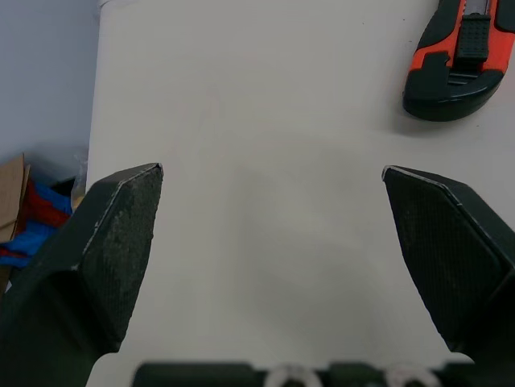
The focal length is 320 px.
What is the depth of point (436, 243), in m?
0.072
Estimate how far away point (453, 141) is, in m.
0.126
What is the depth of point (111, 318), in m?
0.062
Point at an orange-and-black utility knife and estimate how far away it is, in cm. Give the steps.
Pixel: (459, 68)
Edges: (418, 46), (506, 69)
Apparent span = √((506 − 418)² + (69 − 46)²) = 91 px
Real span ≈ 3.7 cm
Depth = focal length × real span / apparent span = 320 × 3.7 / 91 = 13.0 cm
